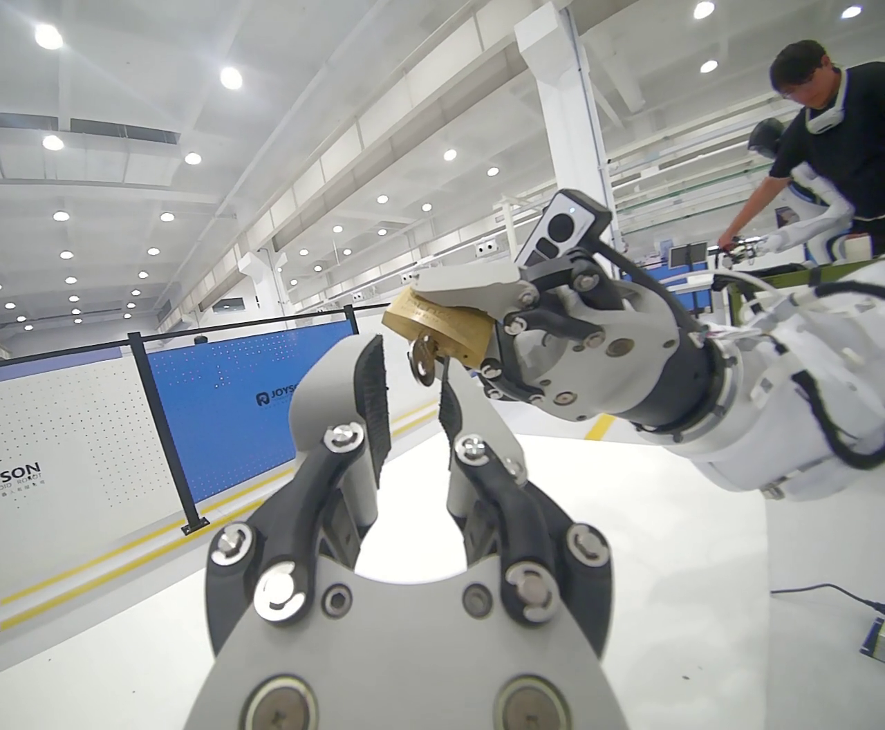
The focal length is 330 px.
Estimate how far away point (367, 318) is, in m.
2.930
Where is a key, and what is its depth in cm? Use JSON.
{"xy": [422, 359], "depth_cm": 13.7}
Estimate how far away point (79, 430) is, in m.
1.537
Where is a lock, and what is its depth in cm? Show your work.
Location: (444, 323)
Edges: (386, 309), (487, 344)
Size in the image = √((487 − 386)² + (344 − 309)²) = 107 px
Actual size ≈ 4.6 cm
Distance = focal length × actual size / size in the image = 330 × 4.6 / 107 = 14.2 cm
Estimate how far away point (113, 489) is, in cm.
162.3
